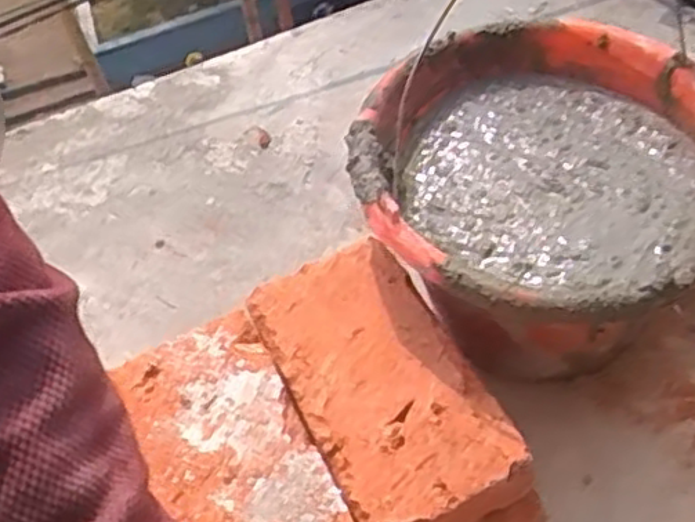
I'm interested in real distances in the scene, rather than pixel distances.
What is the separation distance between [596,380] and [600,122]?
0.581 ft

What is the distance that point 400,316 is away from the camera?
53.2 centimetres

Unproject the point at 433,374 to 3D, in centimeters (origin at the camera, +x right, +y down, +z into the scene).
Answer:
(5.0, 6.7, 50.8)

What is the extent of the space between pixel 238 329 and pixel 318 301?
0.175ft

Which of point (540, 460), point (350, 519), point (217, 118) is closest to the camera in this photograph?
point (350, 519)

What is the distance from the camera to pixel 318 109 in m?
2.843

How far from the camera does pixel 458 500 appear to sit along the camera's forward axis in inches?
18.16

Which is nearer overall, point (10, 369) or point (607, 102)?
point (10, 369)

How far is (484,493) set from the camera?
46.7cm

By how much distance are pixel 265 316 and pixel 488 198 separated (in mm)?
161

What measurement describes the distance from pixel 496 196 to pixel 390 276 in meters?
0.085

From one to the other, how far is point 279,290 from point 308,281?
2.0 centimetres

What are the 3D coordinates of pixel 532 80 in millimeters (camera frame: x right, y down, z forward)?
(132, -129, 612)

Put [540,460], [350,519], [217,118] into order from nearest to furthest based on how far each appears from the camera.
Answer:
[350,519] < [540,460] < [217,118]

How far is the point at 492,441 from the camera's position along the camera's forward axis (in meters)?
0.478

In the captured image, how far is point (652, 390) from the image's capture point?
0.589 meters

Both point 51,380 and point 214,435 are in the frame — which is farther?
point 214,435

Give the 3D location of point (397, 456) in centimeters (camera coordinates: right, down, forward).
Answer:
(2.8, 10.8, 48.1)

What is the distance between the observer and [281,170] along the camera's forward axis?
8.858ft

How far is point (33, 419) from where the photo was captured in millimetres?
226

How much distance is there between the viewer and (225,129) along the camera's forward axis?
2823 millimetres
